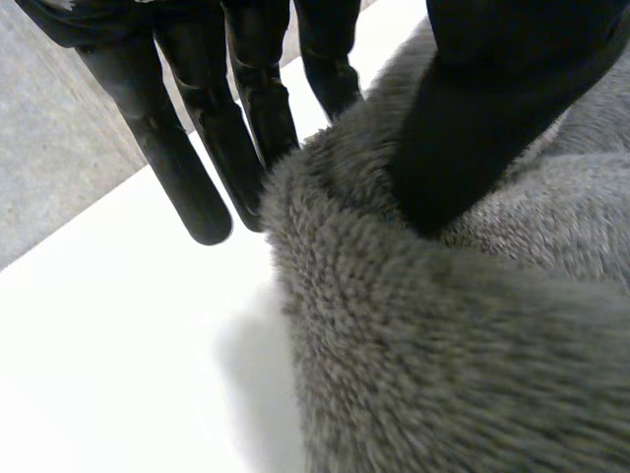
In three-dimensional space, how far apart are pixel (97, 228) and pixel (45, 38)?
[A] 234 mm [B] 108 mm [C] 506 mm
A
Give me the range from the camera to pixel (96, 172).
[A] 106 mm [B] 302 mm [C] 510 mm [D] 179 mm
C
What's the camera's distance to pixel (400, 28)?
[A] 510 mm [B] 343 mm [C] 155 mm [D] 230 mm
A
